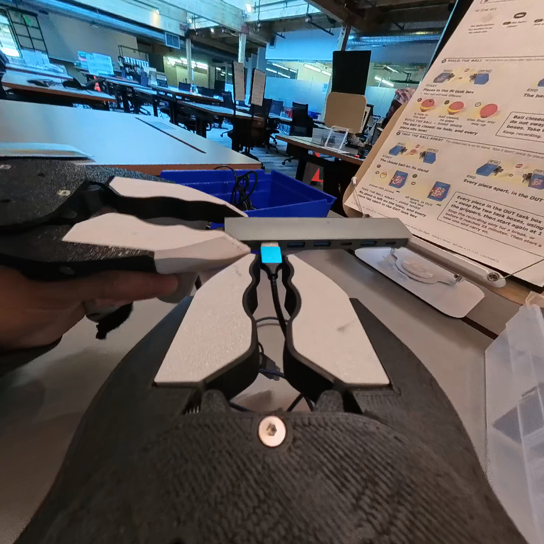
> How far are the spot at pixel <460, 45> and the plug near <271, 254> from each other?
52.1 cm
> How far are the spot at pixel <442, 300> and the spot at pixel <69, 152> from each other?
90.4 cm
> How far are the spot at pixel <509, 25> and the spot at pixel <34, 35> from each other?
828.0 cm
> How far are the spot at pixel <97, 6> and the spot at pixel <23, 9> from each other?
135.5 cm
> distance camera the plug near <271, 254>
14.0 cm
